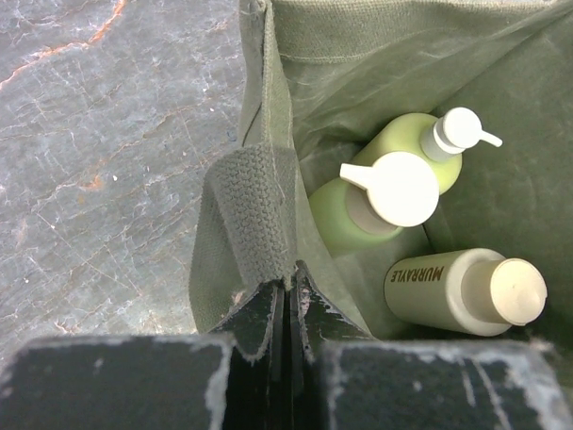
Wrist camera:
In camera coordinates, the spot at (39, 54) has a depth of 38.0 centimeters.
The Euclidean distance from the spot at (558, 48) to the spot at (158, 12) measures 38.4 centimeters.
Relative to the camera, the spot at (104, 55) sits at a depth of 39.1 centimeters.
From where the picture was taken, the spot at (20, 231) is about 34.6 centimeters away.
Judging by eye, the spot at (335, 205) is 26.5 centimeters from the camera.
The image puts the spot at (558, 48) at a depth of 22.2 centimeters.
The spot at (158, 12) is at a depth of 41.1 centimeters.
